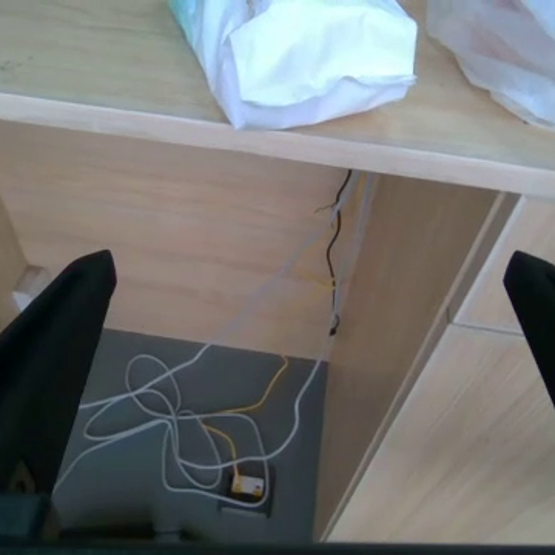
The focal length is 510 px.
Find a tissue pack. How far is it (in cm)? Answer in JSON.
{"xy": [309, 53], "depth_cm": 26.8}
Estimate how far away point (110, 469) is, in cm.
104.8
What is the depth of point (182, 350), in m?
1.210
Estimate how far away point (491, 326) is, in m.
0.411
